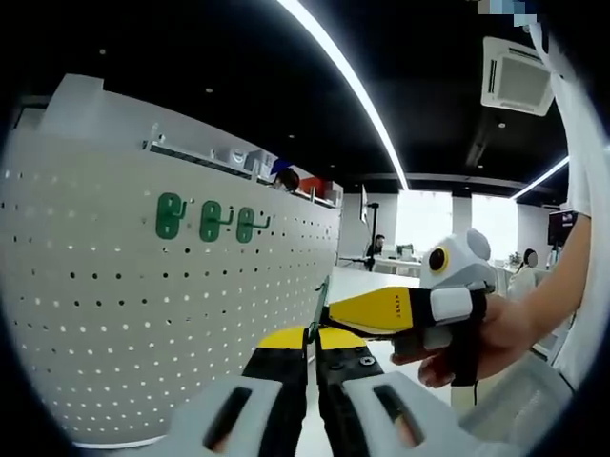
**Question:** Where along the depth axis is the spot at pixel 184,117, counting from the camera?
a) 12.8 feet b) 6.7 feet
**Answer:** b)

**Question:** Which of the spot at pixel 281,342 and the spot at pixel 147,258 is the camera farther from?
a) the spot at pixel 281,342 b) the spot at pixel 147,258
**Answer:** b)

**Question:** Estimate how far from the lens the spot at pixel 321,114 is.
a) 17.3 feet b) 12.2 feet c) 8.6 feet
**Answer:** c)

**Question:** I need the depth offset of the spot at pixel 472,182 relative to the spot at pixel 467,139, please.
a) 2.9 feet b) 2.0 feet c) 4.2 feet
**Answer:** c)

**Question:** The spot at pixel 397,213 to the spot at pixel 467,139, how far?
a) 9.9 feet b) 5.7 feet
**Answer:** a)

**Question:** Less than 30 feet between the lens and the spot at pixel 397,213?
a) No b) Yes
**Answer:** b)

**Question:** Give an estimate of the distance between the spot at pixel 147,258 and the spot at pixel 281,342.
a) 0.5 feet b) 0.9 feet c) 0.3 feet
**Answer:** a)

